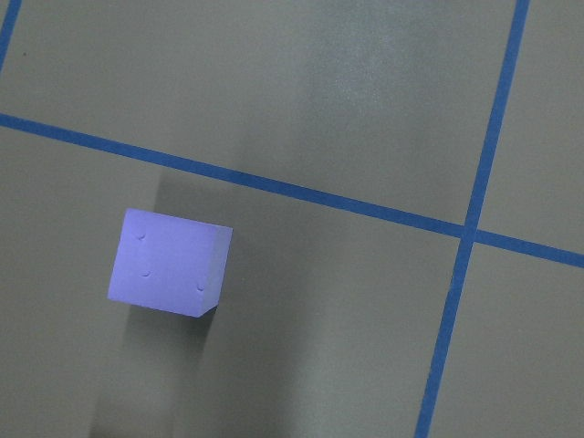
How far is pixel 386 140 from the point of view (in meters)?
0.330

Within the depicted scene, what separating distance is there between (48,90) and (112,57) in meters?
0.059

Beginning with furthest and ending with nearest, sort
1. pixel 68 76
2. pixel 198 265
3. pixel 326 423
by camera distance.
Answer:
pixel 68 76 → pixel 326 423 → pixel 198 265

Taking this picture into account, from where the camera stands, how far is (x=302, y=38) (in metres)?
0.336

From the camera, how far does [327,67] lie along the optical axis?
33.5cm

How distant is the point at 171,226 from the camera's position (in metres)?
0.272

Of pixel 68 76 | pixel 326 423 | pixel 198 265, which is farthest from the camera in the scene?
pixel 68 76

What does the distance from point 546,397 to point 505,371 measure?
0.036 meters

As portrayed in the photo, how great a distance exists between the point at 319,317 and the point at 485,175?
6.65 inches

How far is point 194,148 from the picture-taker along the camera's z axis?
13.20 inches

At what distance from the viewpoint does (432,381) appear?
32.0cm

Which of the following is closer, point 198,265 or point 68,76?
point 198,265

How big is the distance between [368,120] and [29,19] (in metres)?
0.290

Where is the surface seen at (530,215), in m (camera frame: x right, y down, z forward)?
(0.183, -0.001, 0.323)

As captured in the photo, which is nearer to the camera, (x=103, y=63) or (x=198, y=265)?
(x=198, y=265)

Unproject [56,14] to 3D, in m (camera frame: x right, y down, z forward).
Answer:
(-0.194, -0.167, 0.345)

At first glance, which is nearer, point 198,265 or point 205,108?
point 198,265

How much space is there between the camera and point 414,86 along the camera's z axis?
331 millimetres

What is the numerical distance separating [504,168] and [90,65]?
1.113 ft

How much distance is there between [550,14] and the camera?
0.330 m

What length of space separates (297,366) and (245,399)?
1.87 inches

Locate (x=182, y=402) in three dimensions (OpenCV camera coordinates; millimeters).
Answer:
(-85, 144, 325)

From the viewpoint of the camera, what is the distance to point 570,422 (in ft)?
1.033
